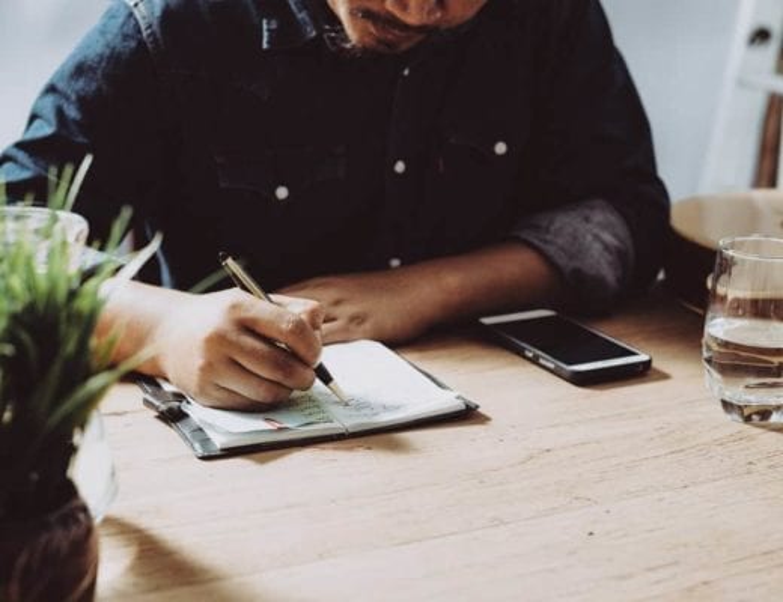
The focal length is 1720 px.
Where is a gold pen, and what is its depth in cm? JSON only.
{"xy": [262, 295], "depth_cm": 113.9}
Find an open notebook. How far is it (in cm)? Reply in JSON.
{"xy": [313, 407], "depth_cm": 110.8}
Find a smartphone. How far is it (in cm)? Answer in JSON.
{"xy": [566, 346], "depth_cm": 122.1}
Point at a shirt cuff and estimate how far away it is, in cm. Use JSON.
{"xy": [584, 252], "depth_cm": 137.8}
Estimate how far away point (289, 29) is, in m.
1.36
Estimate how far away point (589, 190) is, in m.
1.46
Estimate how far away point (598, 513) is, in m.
0.99
